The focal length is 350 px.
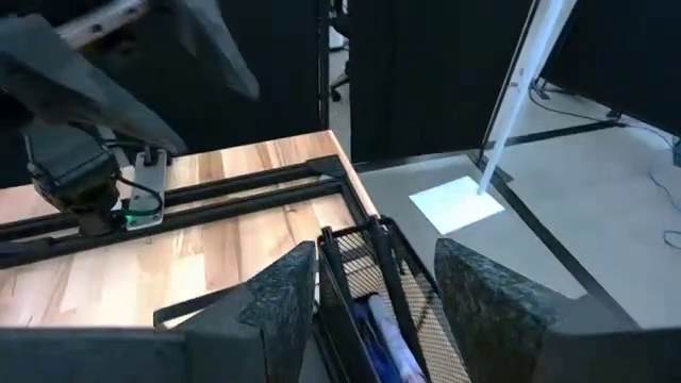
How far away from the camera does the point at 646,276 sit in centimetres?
129.3

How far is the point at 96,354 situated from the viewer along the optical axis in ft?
0.11

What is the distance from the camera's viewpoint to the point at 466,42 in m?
1.38

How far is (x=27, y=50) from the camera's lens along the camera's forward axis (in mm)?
145

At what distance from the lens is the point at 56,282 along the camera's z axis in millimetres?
464

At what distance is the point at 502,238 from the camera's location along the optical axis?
1425 mm

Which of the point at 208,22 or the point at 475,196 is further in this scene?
the point at 475,196

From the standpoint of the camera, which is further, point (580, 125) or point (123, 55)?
point (580, 125)

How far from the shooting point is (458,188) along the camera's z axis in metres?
1.63

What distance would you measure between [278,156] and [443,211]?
1048mm

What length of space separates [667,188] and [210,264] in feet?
6.95

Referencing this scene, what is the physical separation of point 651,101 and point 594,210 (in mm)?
947

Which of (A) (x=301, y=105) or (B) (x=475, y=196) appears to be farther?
(B) (x=475, y=196)

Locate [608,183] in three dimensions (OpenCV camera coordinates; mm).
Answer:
(1316, -49, 1680)

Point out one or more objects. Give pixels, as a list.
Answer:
- cup (366, 261)

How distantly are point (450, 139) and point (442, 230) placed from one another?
522mm

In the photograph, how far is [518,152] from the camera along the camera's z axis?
1.86 m

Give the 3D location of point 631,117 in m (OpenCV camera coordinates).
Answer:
(1.765, -0.463, 2.070)
